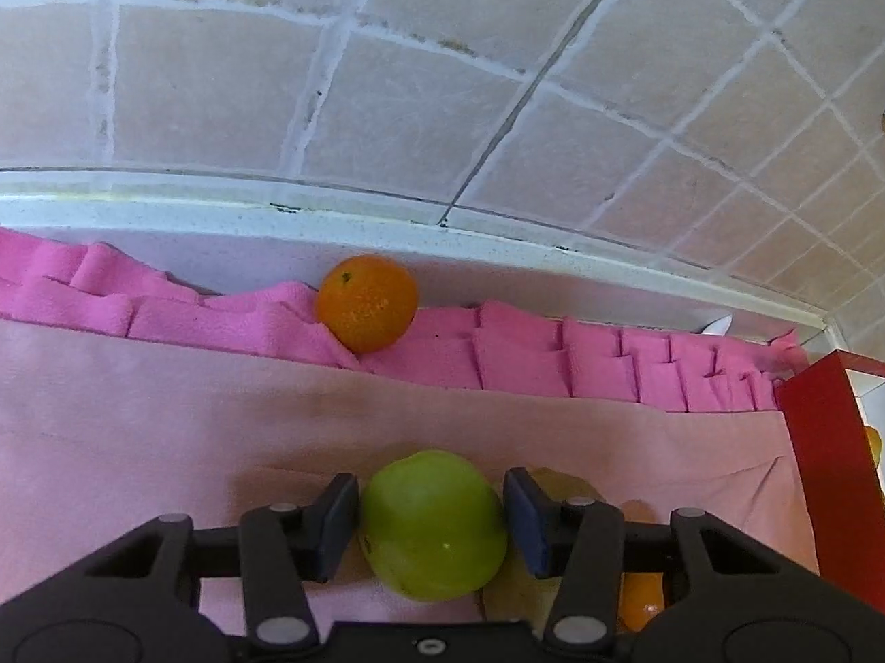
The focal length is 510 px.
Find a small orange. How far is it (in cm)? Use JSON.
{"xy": [365, 301], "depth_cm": 19.5}
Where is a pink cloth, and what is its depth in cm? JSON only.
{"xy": [33, 443], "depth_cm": 11.9}
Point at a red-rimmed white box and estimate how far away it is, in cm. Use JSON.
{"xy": [845, 394], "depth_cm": 27.8}
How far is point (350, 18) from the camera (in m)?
0.130
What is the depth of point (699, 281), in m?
0.324
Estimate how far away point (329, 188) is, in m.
0.197
